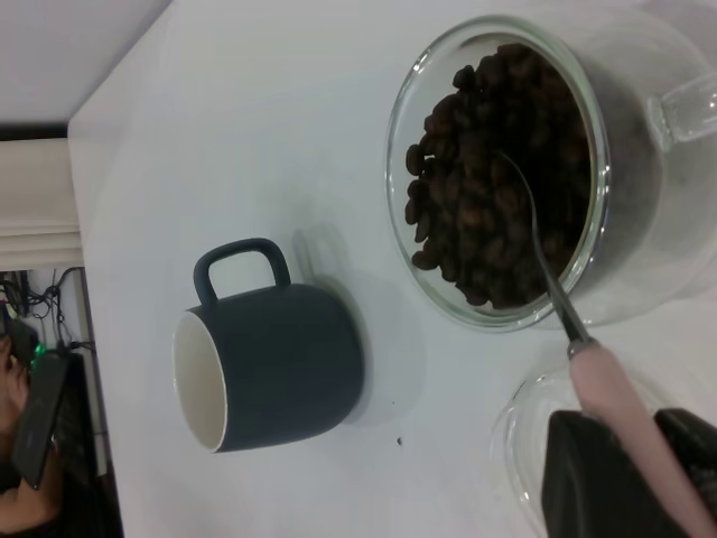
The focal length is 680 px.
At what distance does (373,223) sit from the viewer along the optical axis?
1.188 feet

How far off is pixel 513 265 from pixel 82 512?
5.367 ft

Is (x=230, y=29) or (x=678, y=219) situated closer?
(x=678, y=219)

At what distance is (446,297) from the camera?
224 mm

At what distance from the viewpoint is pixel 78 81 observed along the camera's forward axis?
0.731 metres

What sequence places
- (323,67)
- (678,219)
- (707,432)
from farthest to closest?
(323,67), (678,219), (707,432)

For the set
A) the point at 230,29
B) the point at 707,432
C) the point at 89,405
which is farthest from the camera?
the point at 89,405

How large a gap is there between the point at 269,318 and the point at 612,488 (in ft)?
0.909

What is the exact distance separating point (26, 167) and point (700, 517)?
3.012 ft

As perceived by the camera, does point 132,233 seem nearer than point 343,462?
No

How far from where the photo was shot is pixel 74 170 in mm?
883

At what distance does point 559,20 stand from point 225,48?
0.288 metres

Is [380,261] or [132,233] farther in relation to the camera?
[132,233]

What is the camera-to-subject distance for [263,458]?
515 mm

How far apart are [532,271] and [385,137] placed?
0.165 m

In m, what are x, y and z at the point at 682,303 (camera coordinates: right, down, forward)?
(0.109, 0.009, 0.228)

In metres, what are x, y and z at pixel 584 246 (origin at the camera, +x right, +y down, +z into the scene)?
(0.061, -0.008, 0.180)

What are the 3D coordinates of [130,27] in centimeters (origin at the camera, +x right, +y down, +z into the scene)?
(-19.5, -21.8, 60.5)

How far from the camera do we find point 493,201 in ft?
0.661

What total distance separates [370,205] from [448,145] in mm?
151

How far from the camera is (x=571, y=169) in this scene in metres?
0.186

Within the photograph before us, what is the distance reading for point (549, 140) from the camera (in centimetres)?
19.1

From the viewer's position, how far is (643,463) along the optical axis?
0.371 ft
